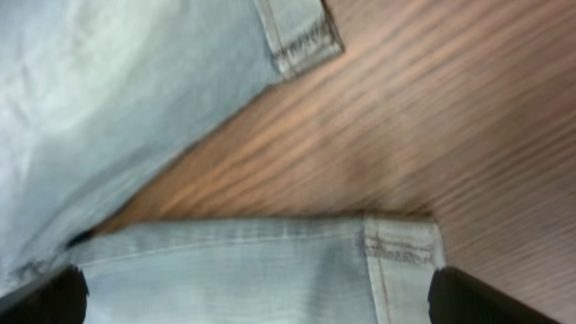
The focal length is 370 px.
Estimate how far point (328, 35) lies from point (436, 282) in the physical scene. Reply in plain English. Straight-line distance, point (436, 282) to point (328, 35): 14.7 centimetres.
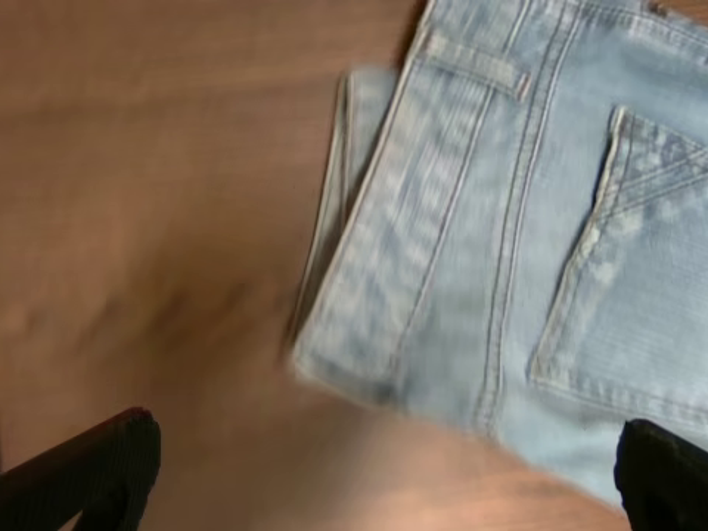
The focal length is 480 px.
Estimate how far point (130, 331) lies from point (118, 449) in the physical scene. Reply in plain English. Straight-line distance, point (118, 449) to point (130, 331): 16.1 centimetres.
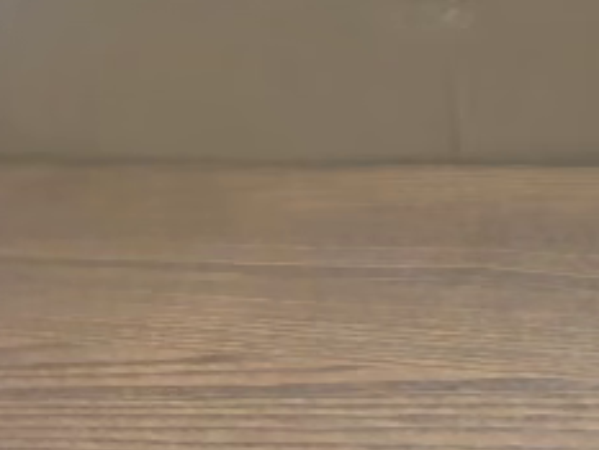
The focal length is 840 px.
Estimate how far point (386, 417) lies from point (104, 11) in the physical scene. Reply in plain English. Straight-line distance, point (104, 11) to point (386, 417): 42.1 centimetres.
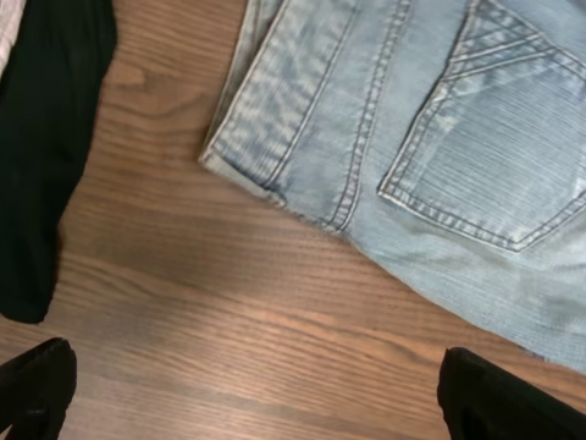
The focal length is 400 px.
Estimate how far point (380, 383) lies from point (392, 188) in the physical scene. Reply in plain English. Straight-line distance, point (392, 188) to point (380, 383): 14.3 centimetres.
